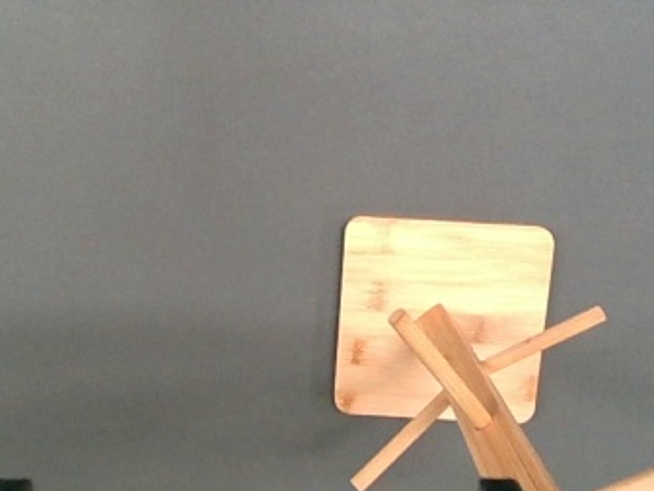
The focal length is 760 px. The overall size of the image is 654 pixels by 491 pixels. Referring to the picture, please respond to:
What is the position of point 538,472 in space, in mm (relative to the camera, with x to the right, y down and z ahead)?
(90, 97, 328)

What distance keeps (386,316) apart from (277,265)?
9.4 cm

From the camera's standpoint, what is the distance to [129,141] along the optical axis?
22.58 inches

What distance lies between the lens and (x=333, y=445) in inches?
24.51

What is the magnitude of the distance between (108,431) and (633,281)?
44.0 cm

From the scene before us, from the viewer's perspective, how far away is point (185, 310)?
0.599 m

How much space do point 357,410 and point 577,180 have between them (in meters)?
0.248

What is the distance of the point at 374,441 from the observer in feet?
2.041

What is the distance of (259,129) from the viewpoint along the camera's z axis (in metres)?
0.573

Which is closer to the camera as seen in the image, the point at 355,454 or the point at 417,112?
the point at 417,112

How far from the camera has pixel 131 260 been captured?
591mm

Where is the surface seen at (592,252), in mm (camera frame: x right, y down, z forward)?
(206, 5, 596)

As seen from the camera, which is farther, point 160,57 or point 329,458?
point 329,458

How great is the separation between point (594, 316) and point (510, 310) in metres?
0.154

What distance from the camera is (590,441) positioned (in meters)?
0.625

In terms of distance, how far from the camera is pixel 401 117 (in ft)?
1.881
